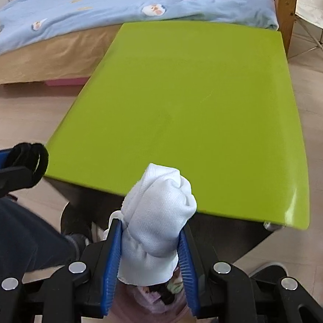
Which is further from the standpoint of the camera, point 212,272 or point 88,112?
point 88,112

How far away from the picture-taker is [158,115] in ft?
1.28

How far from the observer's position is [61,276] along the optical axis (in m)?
0.07

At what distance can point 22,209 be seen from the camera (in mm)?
331

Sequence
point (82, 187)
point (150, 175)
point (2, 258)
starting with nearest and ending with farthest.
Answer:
point (150, 175) < point (2, 258) < point (82, 187)

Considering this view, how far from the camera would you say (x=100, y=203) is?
38.5 cm

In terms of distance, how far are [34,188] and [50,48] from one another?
608 millimetres

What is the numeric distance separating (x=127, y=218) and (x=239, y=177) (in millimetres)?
230

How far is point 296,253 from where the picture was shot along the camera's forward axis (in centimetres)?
56.1

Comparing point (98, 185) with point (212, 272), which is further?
point (98, 185)

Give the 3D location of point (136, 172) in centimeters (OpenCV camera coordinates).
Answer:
(-3.7, 1.6, 33.2)

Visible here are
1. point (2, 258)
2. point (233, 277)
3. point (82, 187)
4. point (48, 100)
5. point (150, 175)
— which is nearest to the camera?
point (233, 277)

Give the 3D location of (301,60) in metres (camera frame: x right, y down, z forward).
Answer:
(0.840, -0.603, 1.065)

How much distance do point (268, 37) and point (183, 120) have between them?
1.352 ft

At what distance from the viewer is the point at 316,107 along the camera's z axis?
0.86m

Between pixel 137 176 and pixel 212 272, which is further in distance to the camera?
pixel 137 176

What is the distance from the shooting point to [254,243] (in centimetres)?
35.6

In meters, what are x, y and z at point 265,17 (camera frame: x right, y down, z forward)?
(0.319, -0.433, 0.525)

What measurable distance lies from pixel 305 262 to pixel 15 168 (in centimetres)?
74.7

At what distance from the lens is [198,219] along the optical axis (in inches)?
12.28

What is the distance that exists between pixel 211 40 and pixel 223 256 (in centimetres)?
55.4

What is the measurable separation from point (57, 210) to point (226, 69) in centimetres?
71.0

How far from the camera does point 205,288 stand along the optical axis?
71 mm
